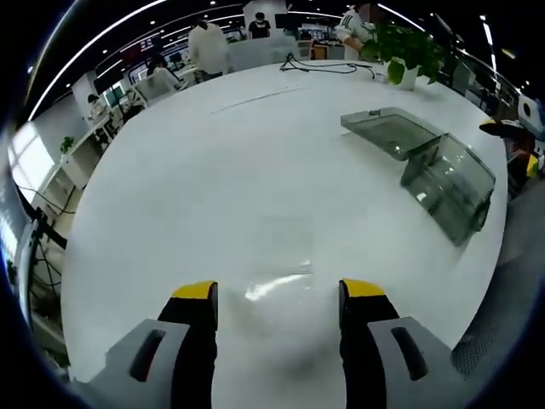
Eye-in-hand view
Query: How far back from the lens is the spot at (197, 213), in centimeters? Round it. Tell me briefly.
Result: 19 centimeters or so.
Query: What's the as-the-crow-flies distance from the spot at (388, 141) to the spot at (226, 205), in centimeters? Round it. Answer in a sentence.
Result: They're about 22 centimeters apart.
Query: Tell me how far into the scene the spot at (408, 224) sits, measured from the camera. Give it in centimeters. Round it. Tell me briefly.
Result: 15 centimeters, roughly.
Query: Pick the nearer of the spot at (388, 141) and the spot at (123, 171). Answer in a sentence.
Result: It's the spot at (388, 141).
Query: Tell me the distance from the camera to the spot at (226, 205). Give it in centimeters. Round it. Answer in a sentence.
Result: The depth is 19 centimeters.
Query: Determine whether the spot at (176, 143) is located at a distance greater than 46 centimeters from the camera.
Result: nope
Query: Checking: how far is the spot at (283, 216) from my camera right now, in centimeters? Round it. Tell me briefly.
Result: 17 centimeters.
